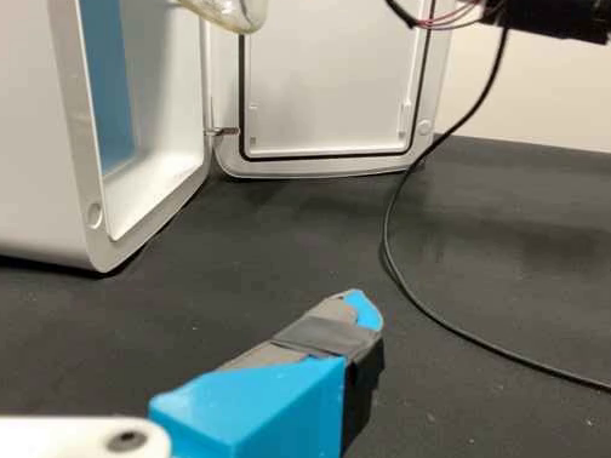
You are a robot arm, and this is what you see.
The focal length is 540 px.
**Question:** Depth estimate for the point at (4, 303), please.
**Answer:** about 14.5 inches

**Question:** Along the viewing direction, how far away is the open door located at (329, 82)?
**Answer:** about 24.1 inches

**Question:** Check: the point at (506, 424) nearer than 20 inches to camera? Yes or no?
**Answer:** yes

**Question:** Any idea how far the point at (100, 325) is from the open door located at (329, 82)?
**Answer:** about 15.0 inches

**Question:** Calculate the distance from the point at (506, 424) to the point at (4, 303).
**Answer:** about 13.0 inches

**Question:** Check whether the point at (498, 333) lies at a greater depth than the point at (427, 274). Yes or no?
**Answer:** no

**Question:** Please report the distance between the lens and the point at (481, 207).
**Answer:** about 22.9 inches

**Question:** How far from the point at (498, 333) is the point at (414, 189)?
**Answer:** about 10.7 inches

